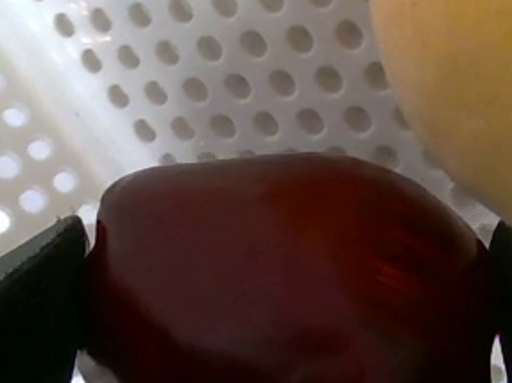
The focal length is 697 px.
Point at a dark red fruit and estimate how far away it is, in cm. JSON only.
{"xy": [292, 339], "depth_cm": 12.2}
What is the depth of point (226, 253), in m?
0.132
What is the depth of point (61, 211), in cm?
19.8
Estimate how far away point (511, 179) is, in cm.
10.0
